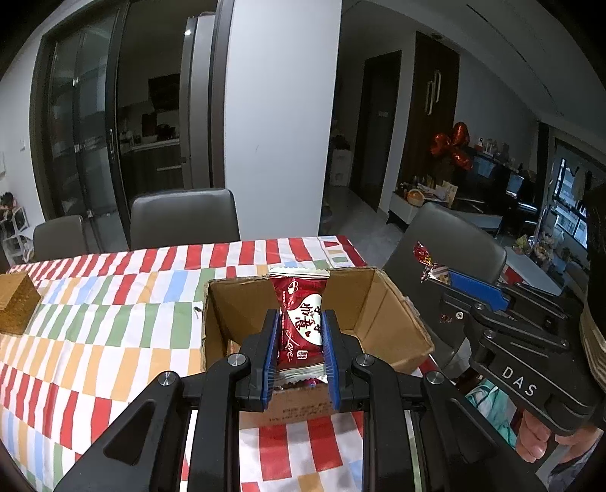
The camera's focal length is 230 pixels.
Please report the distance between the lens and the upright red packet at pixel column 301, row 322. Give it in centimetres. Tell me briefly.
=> Approximately 11cm.
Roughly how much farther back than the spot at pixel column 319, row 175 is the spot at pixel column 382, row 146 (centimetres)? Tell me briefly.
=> 121cm, approximately.
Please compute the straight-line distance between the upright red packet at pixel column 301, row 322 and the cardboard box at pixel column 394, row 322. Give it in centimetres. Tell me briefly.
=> ~21cm
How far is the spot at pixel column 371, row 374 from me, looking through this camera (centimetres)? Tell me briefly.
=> Looks like 7cm.
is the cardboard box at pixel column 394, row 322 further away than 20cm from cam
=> yes
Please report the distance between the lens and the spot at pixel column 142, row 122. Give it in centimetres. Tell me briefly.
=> About 245cm from the camera.
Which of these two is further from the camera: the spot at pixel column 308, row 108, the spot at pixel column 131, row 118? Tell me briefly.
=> The spot at pixel column 131, row 118 is further.
